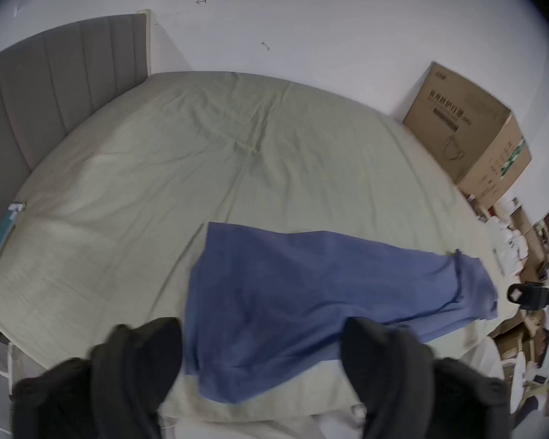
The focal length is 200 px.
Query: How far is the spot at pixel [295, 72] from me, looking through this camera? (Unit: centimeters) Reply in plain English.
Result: The spot at pixel [295, 72] lies at roughly 85.0cm from the camera.
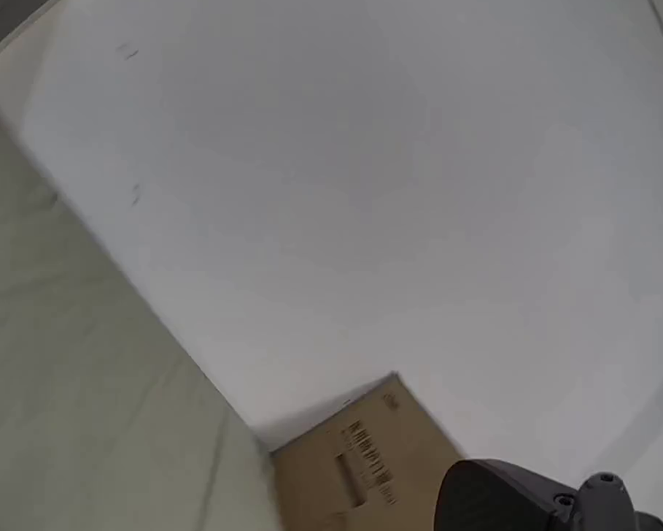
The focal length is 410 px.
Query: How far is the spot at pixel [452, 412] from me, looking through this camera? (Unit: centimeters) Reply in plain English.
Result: The spot at pixel [452, 412] lies at roughly 148.3cm from the camera.
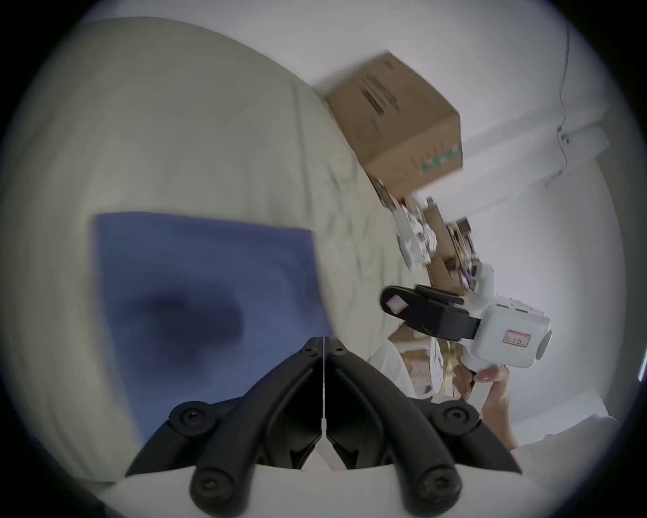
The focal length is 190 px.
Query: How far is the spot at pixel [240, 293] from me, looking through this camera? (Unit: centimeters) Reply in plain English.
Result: The spot at pixel [240, 293] lies at roughly 17.4cm from the camera.
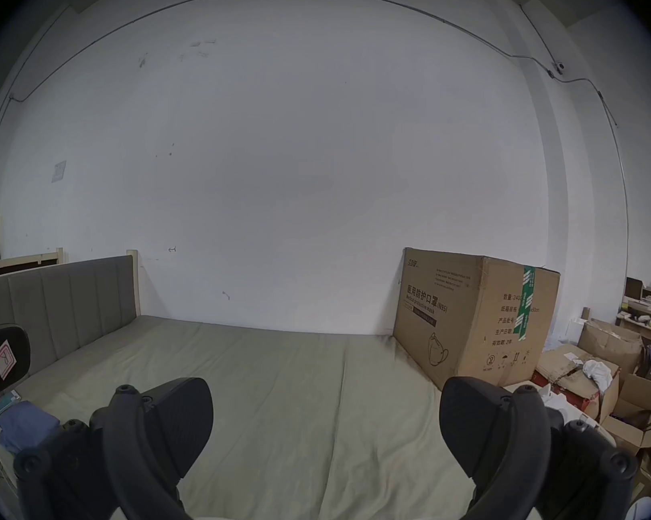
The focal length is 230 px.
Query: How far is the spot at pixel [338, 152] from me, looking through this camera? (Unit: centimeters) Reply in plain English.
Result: The spot at pixel [338, 152] lies at roughly 111.0cm from the camera.
